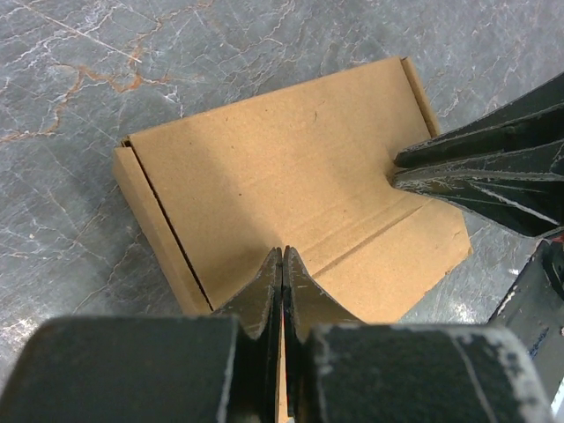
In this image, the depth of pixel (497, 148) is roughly 17.1 cm.
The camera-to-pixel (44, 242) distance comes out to 16.0 cm.
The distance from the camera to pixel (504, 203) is 18.2 cm.
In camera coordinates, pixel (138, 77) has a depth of 18.9 cm.
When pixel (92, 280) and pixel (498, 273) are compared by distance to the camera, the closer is pixel (92, 280).
